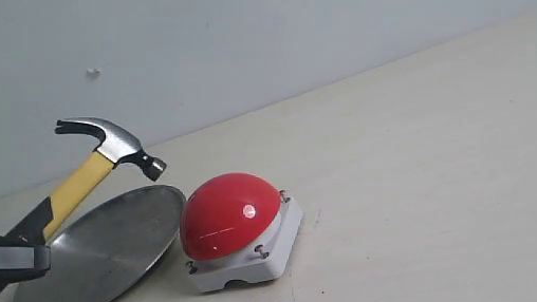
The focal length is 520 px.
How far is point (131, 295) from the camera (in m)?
0.499
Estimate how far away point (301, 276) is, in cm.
41.3
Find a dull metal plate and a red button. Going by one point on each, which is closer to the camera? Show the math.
Dull metal plate: pixel (102, 255), depth ≈ 59.3 cm
Red button: pixel (232, 209), depth ≈ 41.0 cm
Depths: 41.0 < 59.3
Closer: red button
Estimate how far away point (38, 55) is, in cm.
72.4
